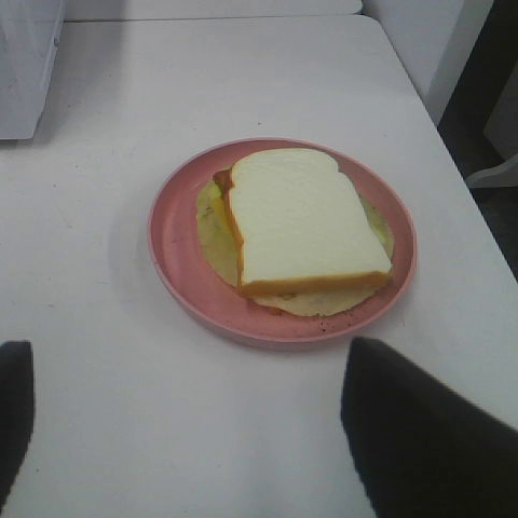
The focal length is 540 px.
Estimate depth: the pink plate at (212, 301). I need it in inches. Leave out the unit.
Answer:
16.2
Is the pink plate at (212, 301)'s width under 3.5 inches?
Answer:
No
